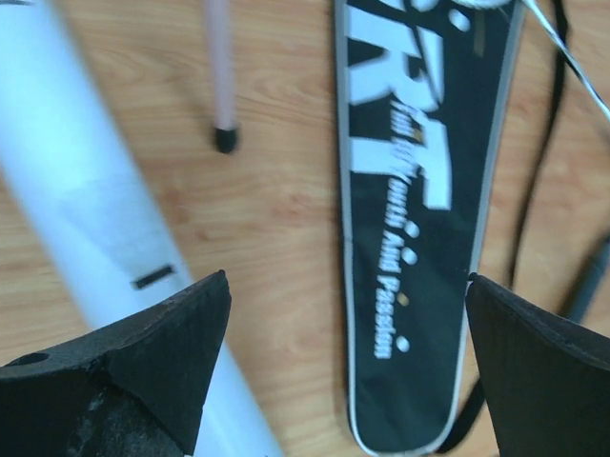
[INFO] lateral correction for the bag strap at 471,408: Right.
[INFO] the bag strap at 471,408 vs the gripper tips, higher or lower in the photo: Lower.
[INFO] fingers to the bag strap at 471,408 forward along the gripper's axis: 3.9 centimetres.
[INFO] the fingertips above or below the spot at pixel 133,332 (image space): Above.
